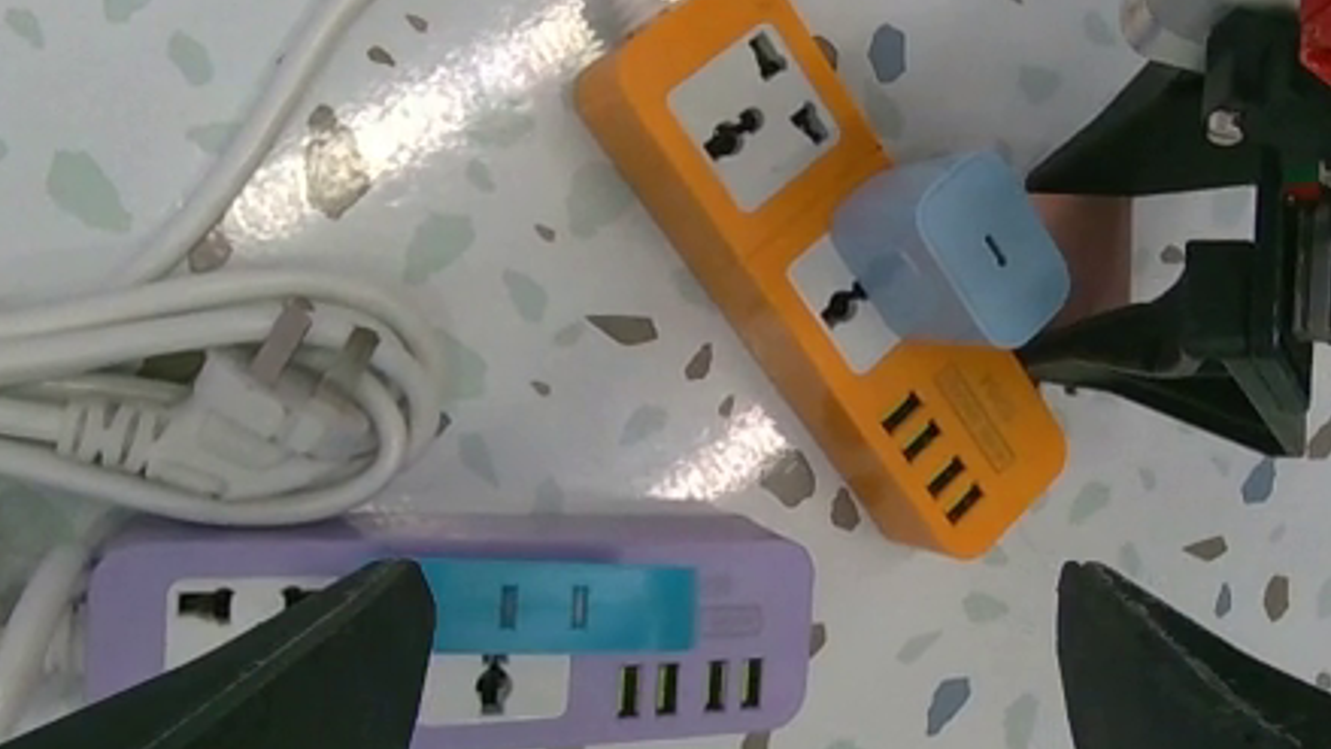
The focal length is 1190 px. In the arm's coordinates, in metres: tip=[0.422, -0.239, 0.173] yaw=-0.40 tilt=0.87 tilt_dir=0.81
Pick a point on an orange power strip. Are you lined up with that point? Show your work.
Orange power strip: at (720, 110)
Spot straight below the gripper: (516, 454)
Error right in the image ~ 0.041 m
Error up in the image ~ 0.082 m
Image right, in the arm's axes = (cos(yaw), sin(yaw)) = (cos(-0.40), sin(-0.40)) = (0.921, -0.389)
Image up, in the arm's axes = (-sin(yaw), cos(yaw)) = (0.389, 0.921)
Move = error right * image right + error up * image up = 0.041 * (0.921, -0.389) + 0.082 * (0.389, 0.921) = (0.070, 0.060) m
New position = tip + move = (0.422, -0.239) + (0.070, 0.060) = (0.492, -0.179) m
Distance to move = sqrt(0.070**2 + 0.060**2) = 0.092 m
Lined up (within 0.02 m)? 0.092 >= 0.02, so no
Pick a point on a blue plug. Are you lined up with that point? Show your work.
Blue plug: at (956, 262)
Spot straight below the gripper: (516, 454)
Error right in the image ~ 0.082 m
Error up in the image ~ 0.047 m
Image right, in the arm's axes = (cos(yaw), sin(yaw)) = (cos(-0.40), sin(-0.40)) = (0.921, -0.389)
Image up, in the arm's axes = (-sin(yaw), cos(yaw)) = (0.389, 0.921)
Move = error right * image right + error up * image up = 0.082 * (0.921, -0.389) + 0.047 * (0.389, 0.921) = (0.094, 0.011) m
New position = tip + move = (0.422, -0.239) + (0.094, 0.011) = (0.516, -0.228) m
Distance to move = sqrt(0.094**2 + 0.011**2) = 0.095 m
Lined up (within 0.02 m)? 0.095 >= 0.02, so no
